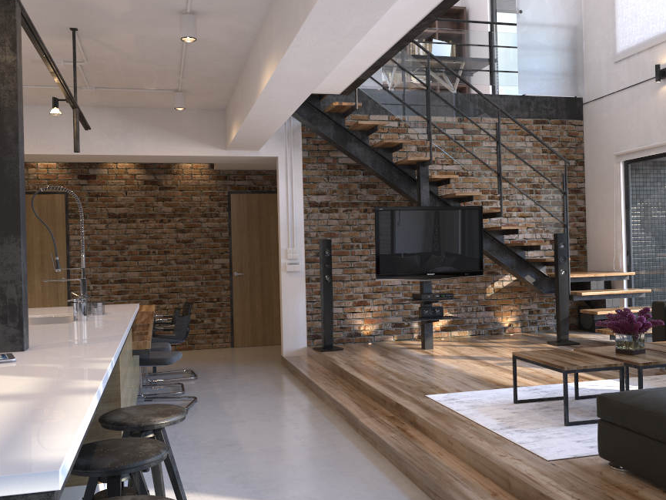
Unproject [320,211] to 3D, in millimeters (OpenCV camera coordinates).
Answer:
(-140, -442, 7822)

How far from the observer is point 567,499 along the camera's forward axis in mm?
2869

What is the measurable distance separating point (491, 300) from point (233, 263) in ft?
11.4

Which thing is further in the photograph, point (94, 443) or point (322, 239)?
point (322, 239)

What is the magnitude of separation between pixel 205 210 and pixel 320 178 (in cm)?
214

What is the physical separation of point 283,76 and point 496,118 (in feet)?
15.0

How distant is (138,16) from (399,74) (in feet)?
10.5

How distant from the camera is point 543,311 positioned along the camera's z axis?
335 inches

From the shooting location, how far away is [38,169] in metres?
8.74

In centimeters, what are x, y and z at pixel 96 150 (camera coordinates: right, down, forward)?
(-249, -105, 724)

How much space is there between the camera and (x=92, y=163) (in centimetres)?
890

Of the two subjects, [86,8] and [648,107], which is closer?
[86,8]

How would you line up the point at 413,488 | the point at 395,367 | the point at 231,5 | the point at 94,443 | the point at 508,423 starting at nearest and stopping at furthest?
1. the point at 94,443
2. the point at 413,488
3. the point at 508,423
4. the point at 231,5
5. the point at 395,367

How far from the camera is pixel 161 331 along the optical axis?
9.10m

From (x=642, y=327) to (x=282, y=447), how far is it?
244 centimetres

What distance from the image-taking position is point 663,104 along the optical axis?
23.9 feet

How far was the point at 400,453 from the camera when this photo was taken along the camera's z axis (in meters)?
3.93

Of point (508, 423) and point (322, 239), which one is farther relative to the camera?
point (322, 239)

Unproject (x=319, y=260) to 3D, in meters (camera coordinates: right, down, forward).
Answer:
(-0.14, 0.11, 7.47)

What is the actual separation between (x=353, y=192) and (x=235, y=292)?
2436 millimetres

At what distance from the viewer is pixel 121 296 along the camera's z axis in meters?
8.97

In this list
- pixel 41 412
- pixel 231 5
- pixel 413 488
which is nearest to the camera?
pixel 41 412

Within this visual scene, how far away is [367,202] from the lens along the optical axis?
796 cm
